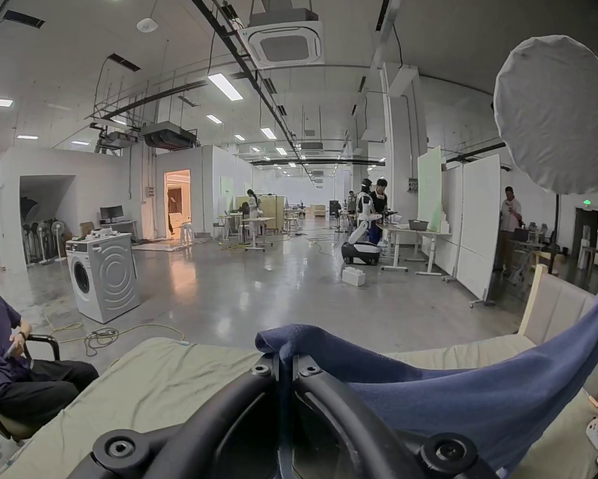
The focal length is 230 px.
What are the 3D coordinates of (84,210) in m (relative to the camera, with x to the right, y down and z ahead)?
(-5.792, -0.912, 4.408)

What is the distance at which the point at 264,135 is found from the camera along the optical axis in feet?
23.709

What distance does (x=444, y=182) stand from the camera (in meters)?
3.480

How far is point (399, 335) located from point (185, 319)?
2025mm

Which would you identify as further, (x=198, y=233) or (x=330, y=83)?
(x=198, y=233)

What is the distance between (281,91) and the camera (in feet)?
20.166

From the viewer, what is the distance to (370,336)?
1.796 metres

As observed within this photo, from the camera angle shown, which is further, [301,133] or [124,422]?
[301,133]

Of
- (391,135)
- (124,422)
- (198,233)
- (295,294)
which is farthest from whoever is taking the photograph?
(198,233)

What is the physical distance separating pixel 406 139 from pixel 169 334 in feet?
20.341

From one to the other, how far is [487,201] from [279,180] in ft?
19.796

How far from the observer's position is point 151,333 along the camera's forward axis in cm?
163.6

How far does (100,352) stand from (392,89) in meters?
5.754

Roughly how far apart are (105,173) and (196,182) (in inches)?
116.80

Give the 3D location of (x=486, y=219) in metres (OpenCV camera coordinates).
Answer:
(2.284, -0.277, 2.209)

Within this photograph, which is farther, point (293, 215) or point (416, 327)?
point (293, 215)

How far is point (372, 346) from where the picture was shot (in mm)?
1636

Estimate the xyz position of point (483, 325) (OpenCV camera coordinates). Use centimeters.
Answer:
(188.0, 82.4, 174.2)

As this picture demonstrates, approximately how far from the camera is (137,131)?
524.5 centimetres

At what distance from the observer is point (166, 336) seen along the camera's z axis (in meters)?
1.641

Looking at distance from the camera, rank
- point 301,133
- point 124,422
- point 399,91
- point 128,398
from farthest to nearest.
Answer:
point 301,133, point 399,91, point 128,398, point 124,422

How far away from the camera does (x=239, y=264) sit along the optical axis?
412.4 cm

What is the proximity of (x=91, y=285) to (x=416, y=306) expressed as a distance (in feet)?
11.095
